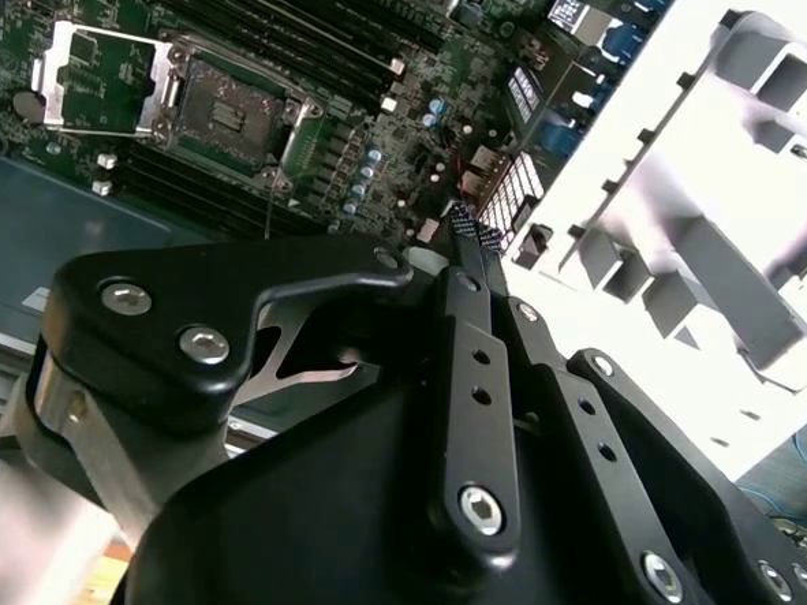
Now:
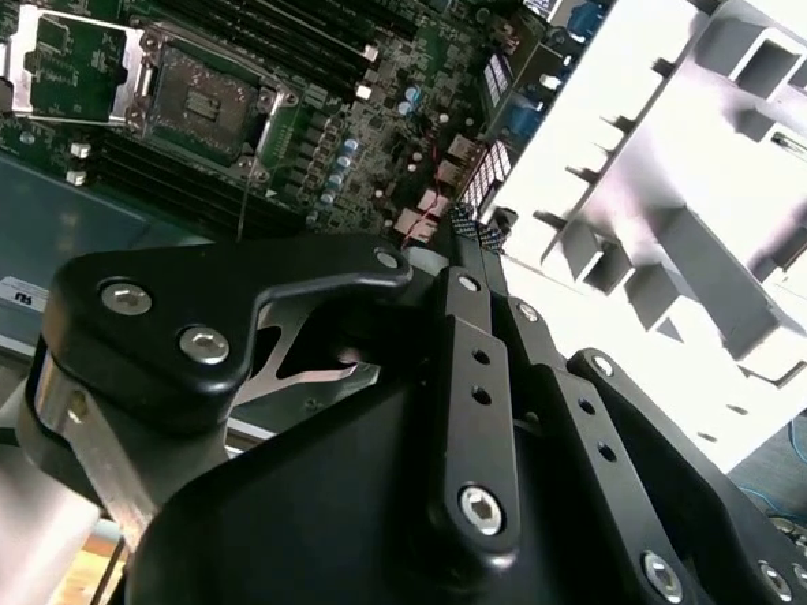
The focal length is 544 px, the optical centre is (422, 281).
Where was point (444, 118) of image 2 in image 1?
[467, 129]
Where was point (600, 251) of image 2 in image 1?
[619, 260]
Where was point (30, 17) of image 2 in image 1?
[65, 32]
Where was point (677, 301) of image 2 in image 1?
[695, 309]
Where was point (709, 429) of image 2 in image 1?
[721, 434]
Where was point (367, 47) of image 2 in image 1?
[394, 60]
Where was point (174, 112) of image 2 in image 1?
[199, 123]
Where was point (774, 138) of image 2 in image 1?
[793, 149]
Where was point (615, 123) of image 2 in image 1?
[639, 136]
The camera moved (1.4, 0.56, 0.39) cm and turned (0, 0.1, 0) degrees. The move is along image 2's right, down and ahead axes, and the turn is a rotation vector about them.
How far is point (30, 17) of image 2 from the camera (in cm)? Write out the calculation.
In image 1: (65, 32)
Lens distortion: small
Corrected for the turn = (65, 32) rotated by (0, -0.1, 0) degrees = (64, 32)
Shift in x = 64 - 30 = 34 px
Pixels from centre = 64 - 422 = -358 px
Depth = (focal length * move right - pixels from centre * move ahead) / shift = (544 * 1.4 - (-358) * 0.39) / 34 = (761.6 - (-139.62)) / 34 = 901.22 / 34 = 26.5 cm
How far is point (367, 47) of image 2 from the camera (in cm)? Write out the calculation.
In image 1: (394, 60)
Lens distortion: small
Corrected for the turn = (394, 60) rotated by (0, -0.1, 0) degrees = (393, 60)
Shift in x = 393 - 367 = 26 px
Pixels from centre = 393 - 422 = -29 px
Depth = (focal length * move right - pixels from centre * move ahead) / shift = (544 * 1.4 - (-29) * 0.39) / 26 = (761.6 - (-11.31)) / 26 = 772.91 / 26 = 29.7 cm
